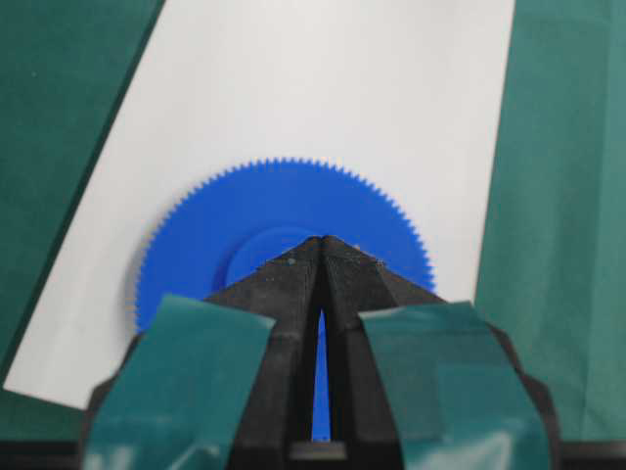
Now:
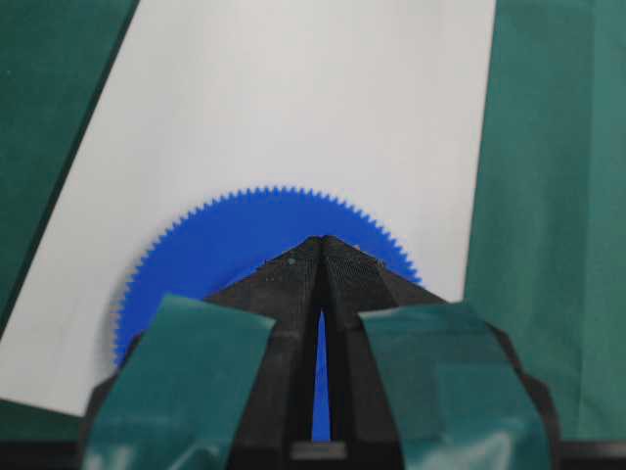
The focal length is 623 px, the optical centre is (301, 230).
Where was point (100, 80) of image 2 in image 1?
[123, 84]
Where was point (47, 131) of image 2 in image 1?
[71, 134]
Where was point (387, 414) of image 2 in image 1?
on the gripper
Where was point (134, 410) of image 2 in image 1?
on the gripper
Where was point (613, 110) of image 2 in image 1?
out of view
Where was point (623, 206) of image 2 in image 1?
out of view
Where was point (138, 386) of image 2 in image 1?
on the gripper
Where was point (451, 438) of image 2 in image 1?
on the gripper
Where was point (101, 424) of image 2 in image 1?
on the gripper
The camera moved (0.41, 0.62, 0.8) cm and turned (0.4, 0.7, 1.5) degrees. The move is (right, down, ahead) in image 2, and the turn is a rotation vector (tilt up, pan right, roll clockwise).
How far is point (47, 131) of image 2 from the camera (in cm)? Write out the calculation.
Same point in image 1: (71, 134)
Lens distortion: small
Without the rotation = (71, 134) rotated by (-0.4, -0.7, -1.5) degrees = (60, 144)
Parallax in x = 60 - 47 = 13 px
Pixels from centre = 60 - 301 = -241 px
Depth = (focal length · move right - pixels from centre · move ahead) / parallax = (623 · 0.41 - (-241) · 0.8) / 13 = (255.43 - (-192.8)) / 13 = 448.23 / 13 = 34.5 cm
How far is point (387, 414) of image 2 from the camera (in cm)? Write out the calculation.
Same point in image 1: it moves with the camera, so can't triangulate
Estimated depth ≈ 6.9 cm
